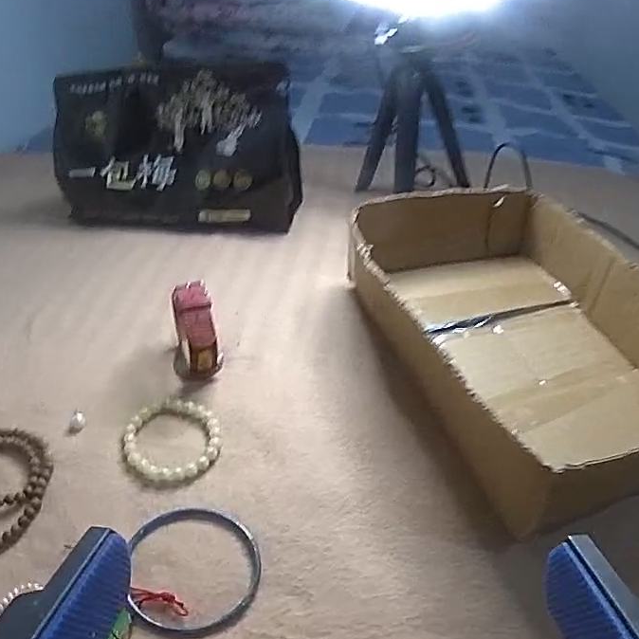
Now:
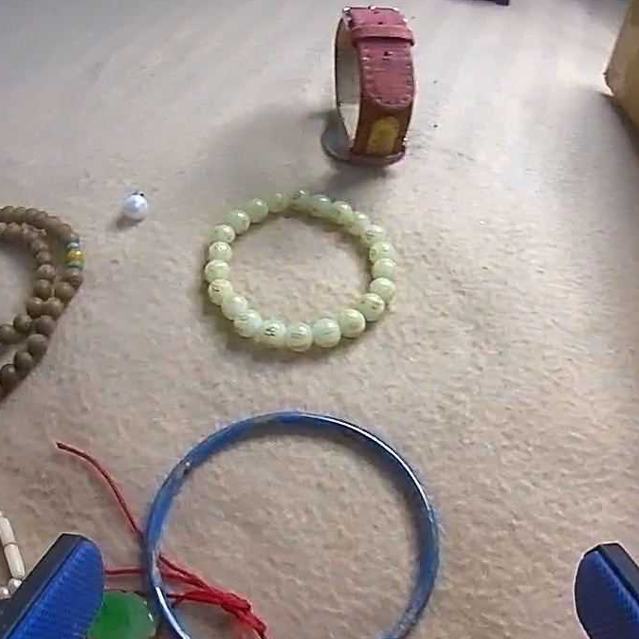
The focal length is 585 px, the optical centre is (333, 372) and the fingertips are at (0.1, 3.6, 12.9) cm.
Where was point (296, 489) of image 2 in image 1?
[187, 543]
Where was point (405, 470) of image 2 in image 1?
[238, 526]
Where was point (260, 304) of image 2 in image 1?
[155, 462]
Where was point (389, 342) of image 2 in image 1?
[223, 469]
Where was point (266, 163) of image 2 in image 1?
[146, 384]
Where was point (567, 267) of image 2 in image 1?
[317, 409]
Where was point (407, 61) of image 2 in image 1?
[209, 317]
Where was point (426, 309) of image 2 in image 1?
[240, 449]
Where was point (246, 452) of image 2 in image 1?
[161, 532]
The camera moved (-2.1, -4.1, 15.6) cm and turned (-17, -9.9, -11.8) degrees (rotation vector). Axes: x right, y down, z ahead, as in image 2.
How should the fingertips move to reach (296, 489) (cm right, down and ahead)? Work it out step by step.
Match in image 1: (187, 543)
Lens distortion: too large to triangulate
Estimated depth ≈ 14.3 cm
Right of the camera = (x - centre x) * depth / focal length = (296 - 333) * 14.3 / 585 = -0.9 cm
Down from the camera = (y - centre y) * depth / focal length = (489 - 372) * 14.3 / 585 = 2.9 cm
Offset = (right, down, depth) - fingertips = (-0.9, 2.9, 14.3) - (0.1, 3.6, 12.9) = (-1.0, -0.7, 1.4) cm
If I closed now, would that point be between the fingertips? no
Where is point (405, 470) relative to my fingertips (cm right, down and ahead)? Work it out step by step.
Match in image 1: (238, 526)
Lens distortion: small
With the camera's turn undone = (238, 526) rotated by (17, 9.9, 11.8) degrees = (331, 337)
Parallax in y = 337 - 470 = -133 px
Pixels from centre = 337 - 372 = -35 px
Depth = (focal length * move down - pixels from centre * move ahead) / parallax = (585 * (-4.1) - (-35) * 15.6) / (-133) = (-2398.5 - (-546)) / (-133) = -1852.5 / (-133) = 13.9 cm
Right of the camera = (x - centre x) * depth / focal length = (405 - 333) * 13.9 / 585 = 1.7 cm
Down from the camera = (y - centre y) * depth / focal length = (470 - 372) * 13.9 / 585 = 2.3 cm
Offset = (right, down, depth) - fingertips = (1.7, 2.3, 13.9) - (0.1, 3.6, 12.9) = (1.6, -1.3, 1.0) cm
If I closed now, would that point be between the fingertips? maybe
